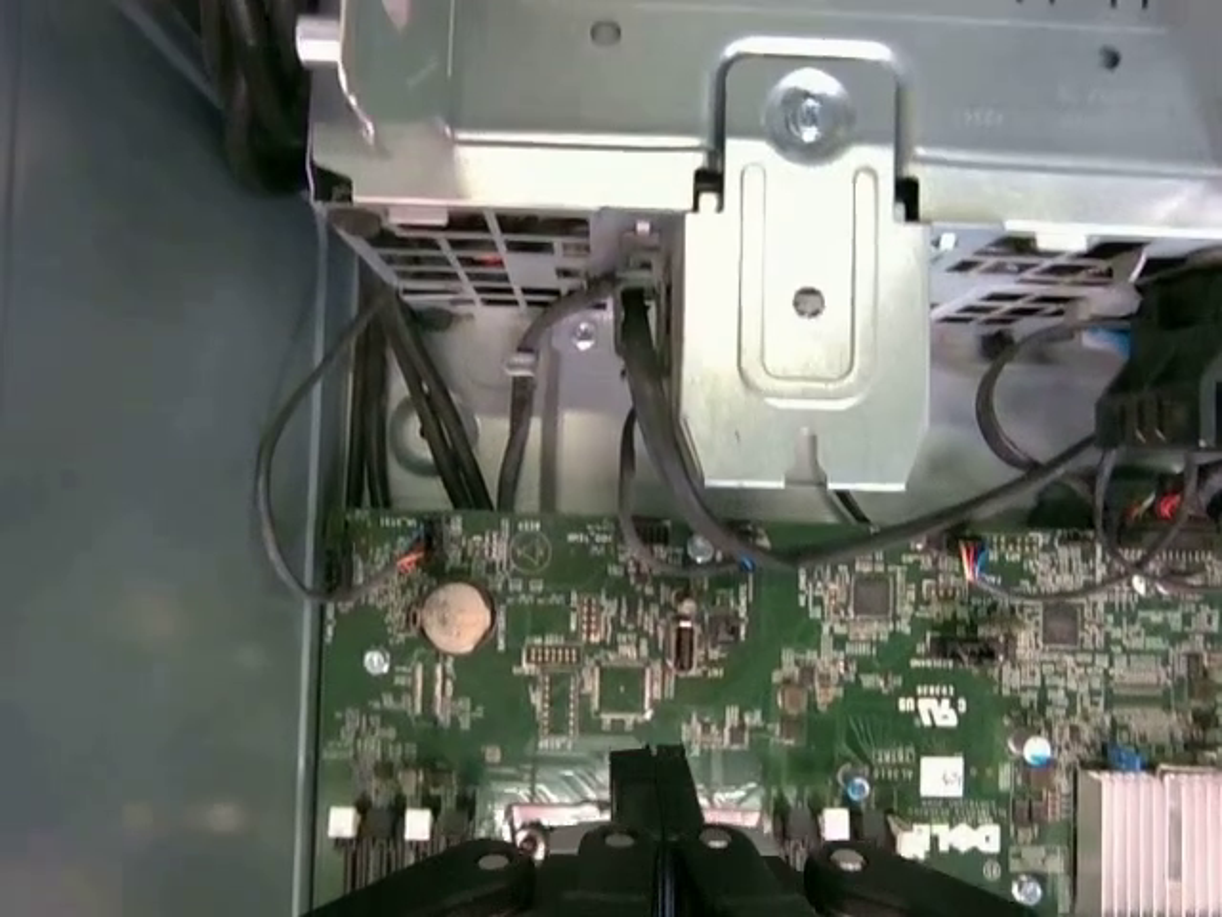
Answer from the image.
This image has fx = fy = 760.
Is the width of the metal socket bracket located at column 804, row 258 above 10 centimetres? Return a boolean.

false

how far between the motherboard located at column 867, row 698 and the metal socket bracket located at column 804, row 258
Don't use digits.

fourteen centimetres

What's the real length of the metal socket bracket located at column 804, row 258, longest dimension? Don't use digits.

nine centimetres

Say the depth of the metal socket bracket located at column 804, row 258. Don't use digits.

fifteen centimetres

